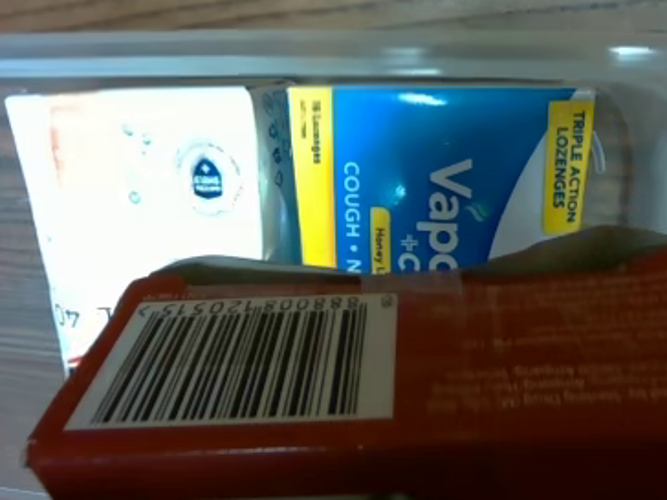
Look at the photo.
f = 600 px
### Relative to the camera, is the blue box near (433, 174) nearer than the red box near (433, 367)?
no

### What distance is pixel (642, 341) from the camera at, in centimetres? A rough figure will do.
approx. 6 centimetres

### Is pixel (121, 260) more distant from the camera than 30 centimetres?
no

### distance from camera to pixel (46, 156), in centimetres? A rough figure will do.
approx. 19 centimetres

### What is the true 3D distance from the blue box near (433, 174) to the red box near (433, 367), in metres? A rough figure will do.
approx. 0.10 metres

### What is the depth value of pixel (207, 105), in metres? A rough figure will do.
approx. 0.16 metres

